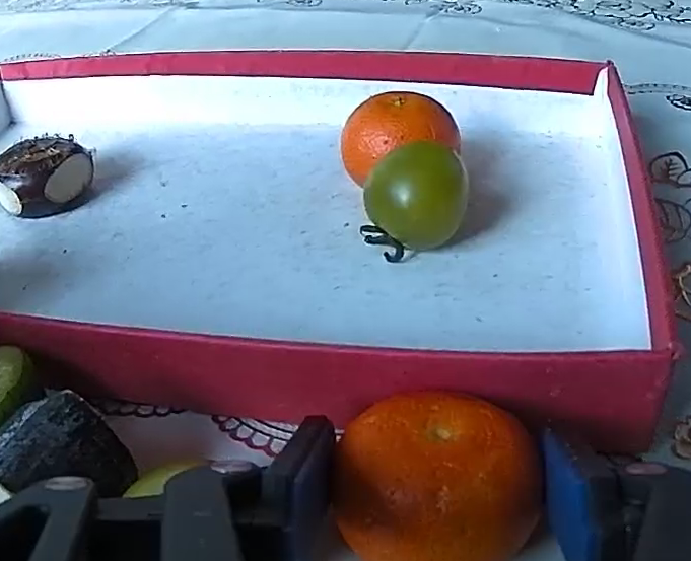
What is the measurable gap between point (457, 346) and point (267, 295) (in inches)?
2.52

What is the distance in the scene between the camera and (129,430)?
19.6 cm

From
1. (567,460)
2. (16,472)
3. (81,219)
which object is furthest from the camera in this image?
(81,219)

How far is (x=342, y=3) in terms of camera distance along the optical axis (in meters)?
0.531

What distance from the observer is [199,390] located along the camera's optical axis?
0.189 meters

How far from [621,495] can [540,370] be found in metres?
0.067

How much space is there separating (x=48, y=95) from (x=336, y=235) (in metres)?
0.203

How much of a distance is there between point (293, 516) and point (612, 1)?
525 millimetres

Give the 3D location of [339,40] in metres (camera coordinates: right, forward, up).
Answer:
(-0.006, 0.455, 0.149)

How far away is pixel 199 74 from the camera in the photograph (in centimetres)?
34.7

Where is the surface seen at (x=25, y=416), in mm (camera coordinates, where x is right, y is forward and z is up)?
(-73, 160, -31)

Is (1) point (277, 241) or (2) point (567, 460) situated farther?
(1) point (277, 241)

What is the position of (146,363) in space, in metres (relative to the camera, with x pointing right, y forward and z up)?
(-0.051, 0.187, -0.021)

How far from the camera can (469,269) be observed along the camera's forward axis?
24.1 cm

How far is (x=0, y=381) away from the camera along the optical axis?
17.5 cm

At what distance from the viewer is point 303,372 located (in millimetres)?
175

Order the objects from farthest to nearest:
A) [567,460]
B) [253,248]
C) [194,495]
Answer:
[253,248], [567,460], [194,495]

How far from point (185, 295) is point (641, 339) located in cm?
14.2

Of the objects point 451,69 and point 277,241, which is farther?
point 451,69

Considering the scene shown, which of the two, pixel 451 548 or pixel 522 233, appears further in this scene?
pixel 522 233

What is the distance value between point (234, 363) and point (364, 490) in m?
0.061

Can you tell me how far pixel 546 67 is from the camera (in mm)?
307

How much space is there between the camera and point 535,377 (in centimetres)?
16.2
